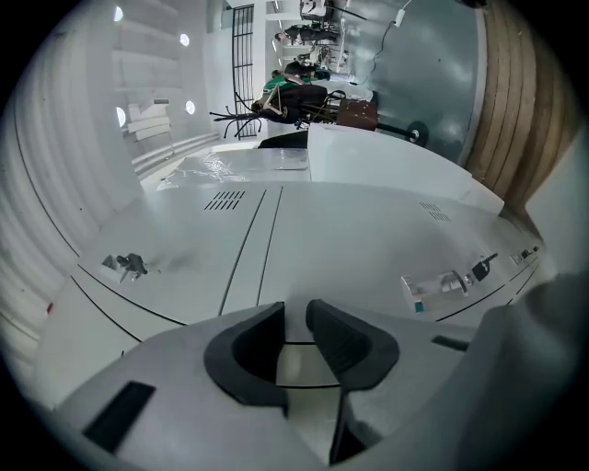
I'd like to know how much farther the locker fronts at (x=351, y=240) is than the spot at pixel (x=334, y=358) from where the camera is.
10.0 centimetres.
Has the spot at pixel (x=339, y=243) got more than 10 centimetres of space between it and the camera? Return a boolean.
True
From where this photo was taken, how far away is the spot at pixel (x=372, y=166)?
25.3 centimetres.
